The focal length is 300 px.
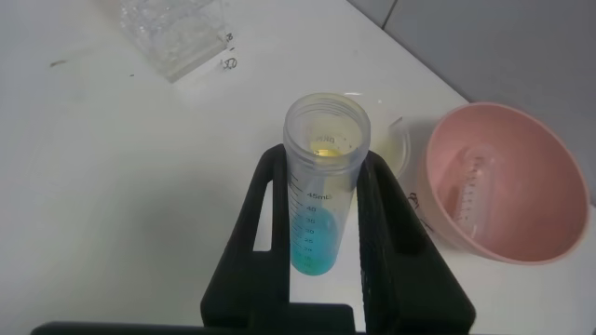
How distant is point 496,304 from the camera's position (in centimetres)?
29.4

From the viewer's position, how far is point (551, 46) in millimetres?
279

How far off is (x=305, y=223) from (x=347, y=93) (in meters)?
0.259

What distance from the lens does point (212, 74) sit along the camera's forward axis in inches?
13.65

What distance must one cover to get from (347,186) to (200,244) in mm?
204

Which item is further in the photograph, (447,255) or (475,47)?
(475,47)

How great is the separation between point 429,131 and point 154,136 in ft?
1.012

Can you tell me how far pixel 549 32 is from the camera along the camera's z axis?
274 mm

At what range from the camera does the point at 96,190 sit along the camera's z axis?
0.937 ft

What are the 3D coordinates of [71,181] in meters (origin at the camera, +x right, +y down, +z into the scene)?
(-0.214, 0.011, 0.286)

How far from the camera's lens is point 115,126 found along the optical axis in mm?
311

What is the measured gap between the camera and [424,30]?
14.18 inches

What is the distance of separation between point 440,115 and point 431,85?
4.4 centimetres

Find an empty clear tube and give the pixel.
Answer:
(470, 190)

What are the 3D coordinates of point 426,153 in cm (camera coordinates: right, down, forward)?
(11.2, -1.5, 26.0)

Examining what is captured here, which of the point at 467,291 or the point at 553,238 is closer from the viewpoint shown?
the point at 553,238

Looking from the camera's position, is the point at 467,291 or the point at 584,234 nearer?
the point at 584,234

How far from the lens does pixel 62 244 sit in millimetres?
266
